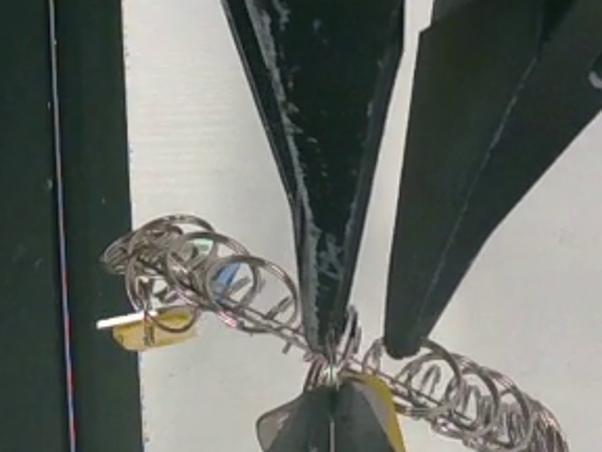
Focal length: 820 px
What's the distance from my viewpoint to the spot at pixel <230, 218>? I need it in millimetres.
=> Approximately 425 mm
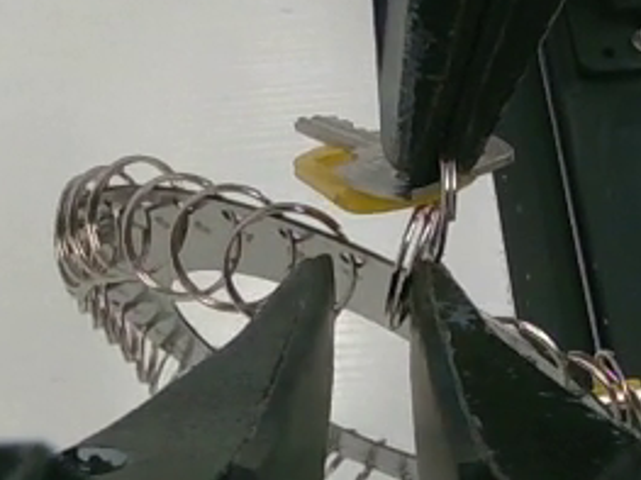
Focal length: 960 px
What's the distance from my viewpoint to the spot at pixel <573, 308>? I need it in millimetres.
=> Approximately 414 mm
